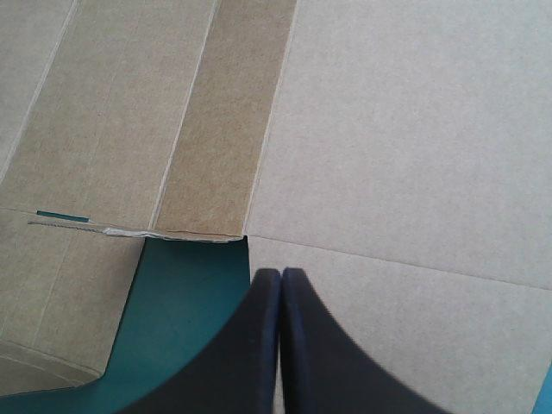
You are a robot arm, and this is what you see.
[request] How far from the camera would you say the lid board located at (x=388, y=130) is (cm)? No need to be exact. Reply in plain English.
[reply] The lid board located at (x=388, y=130) appears at a camera distance of 28 cm.
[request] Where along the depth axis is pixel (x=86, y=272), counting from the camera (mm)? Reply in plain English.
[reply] The distance from the camera to pixel (x=86, y=272) is 324 mm.
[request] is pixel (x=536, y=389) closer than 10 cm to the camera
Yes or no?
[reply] no
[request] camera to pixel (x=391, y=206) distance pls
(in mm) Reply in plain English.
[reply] Along the camera's viewing axis, pixel (x=391, y=206) is 266 mm out.
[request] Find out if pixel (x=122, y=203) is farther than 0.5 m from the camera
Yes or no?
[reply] no
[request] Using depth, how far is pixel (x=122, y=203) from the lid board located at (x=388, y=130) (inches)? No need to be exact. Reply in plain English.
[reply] A straight line from pixel (x=122, y=203) to the lid board located at (x=388, y=130) would be 8 in long.
